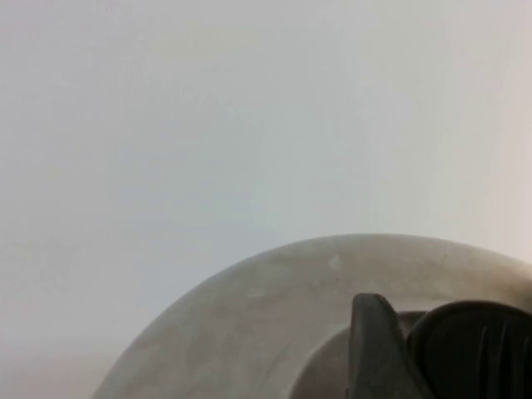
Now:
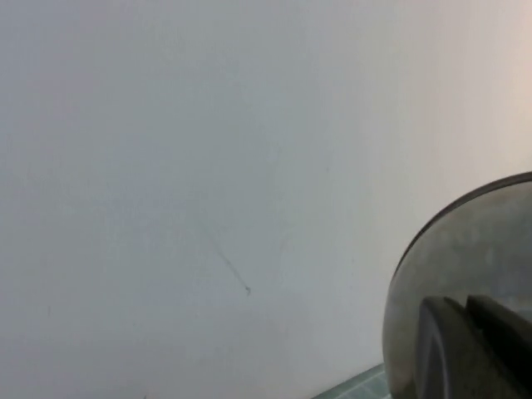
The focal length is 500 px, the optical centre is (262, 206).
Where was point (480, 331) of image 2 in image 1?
on the gripper
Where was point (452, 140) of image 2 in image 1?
out of view
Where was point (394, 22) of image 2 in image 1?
out of view
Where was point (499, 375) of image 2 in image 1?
on the gripper
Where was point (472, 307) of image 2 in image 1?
on the gripper
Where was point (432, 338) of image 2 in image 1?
on the gripper
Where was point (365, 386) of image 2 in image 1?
out of view
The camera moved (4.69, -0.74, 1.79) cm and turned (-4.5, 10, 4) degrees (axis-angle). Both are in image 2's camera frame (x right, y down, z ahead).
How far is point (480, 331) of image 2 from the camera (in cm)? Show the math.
In image 1: it moves with the camera, so can't triangulate
Depth by eye ≈ 9.4 cm
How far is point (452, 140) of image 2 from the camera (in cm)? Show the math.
In image 1: out of view, so can't triangulate
Depth by eye ≈ 69.7 cm
